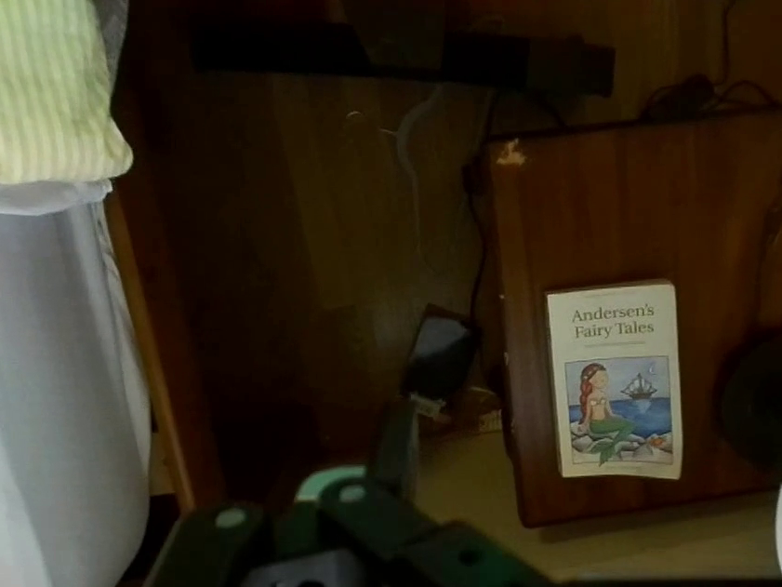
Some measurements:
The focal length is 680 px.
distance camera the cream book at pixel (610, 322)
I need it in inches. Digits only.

27.0

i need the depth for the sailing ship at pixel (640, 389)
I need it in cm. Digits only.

69.7

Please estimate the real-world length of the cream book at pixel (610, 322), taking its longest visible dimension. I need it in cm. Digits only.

20.0

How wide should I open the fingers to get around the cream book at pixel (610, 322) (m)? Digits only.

0.126

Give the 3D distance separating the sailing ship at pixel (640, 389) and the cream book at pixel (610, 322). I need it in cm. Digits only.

7.6

